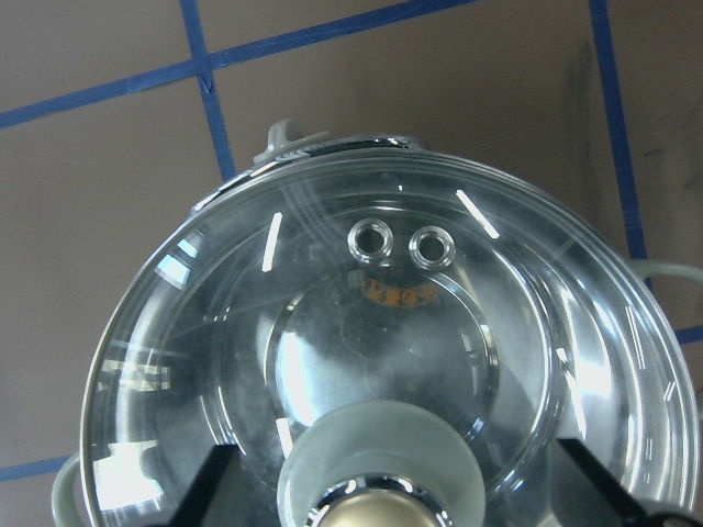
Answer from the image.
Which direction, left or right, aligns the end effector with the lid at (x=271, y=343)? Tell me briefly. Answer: Looks like left.
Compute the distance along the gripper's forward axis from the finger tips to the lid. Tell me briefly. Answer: 101 mm.
